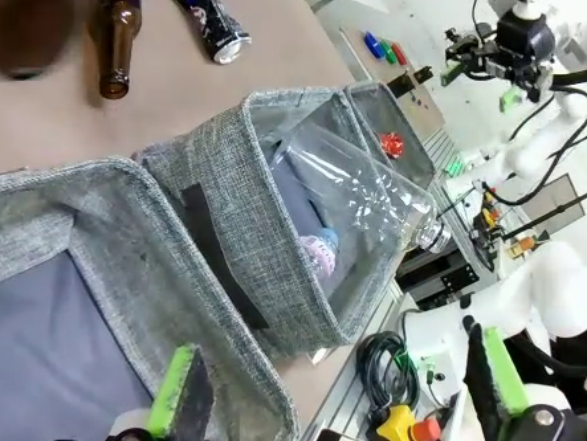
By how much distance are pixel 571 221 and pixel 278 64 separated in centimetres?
258.1

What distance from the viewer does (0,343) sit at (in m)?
0.245

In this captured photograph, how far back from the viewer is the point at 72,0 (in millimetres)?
421

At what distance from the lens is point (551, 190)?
2.270 metres

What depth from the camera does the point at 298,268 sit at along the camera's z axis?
14.26 inches

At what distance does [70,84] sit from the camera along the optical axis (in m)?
0.380

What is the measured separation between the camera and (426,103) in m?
2.444

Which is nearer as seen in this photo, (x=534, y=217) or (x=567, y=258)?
(x=567, y=258)

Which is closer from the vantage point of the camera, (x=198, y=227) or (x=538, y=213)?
(x=198, y=227)

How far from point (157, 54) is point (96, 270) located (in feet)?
0.941

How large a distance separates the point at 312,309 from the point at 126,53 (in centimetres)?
27.6

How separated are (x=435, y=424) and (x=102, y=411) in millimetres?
599

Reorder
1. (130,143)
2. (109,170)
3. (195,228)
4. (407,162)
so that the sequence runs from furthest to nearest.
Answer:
(407,162), (130,143), (195,228), (109,170)

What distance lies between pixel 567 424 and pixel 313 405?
39.6 centimetres

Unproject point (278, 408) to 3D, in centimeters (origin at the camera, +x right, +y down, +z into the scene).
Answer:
(-1.1, 12.9, 31.3)

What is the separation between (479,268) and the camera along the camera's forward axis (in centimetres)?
181.9

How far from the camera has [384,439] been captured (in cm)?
72.7

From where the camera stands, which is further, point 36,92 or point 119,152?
point 119,152

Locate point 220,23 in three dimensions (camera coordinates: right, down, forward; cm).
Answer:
(-9.4, -24.8, 56.8)

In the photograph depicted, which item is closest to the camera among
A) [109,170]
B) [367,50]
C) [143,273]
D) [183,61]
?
[109,170]

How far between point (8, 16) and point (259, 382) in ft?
1.207

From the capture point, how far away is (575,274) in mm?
741

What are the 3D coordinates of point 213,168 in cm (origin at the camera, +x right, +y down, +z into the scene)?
(-6.1, -3.9, 36.2)
